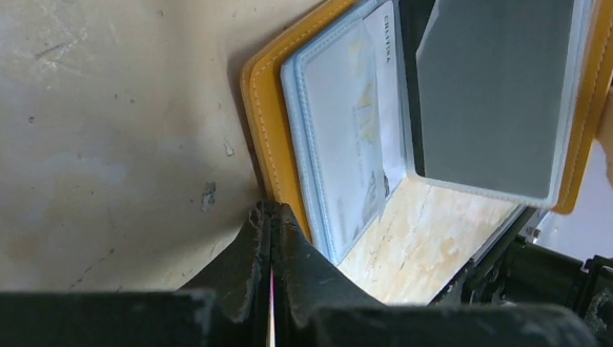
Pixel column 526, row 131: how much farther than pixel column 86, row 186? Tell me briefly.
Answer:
Roughly 7.1cm farther from the camera.
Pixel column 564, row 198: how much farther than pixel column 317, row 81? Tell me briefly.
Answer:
Roughly 4.8cm farther from the camera.
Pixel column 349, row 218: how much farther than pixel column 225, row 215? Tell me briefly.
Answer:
Roughly 4.0cm farther from the camera.
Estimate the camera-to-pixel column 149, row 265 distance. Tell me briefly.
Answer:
12.2cm, roughly.
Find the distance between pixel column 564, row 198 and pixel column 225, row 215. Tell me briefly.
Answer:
Around 13.5cm, point to point.
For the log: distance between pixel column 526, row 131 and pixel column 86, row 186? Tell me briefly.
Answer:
Around 14.9cm, point to point.
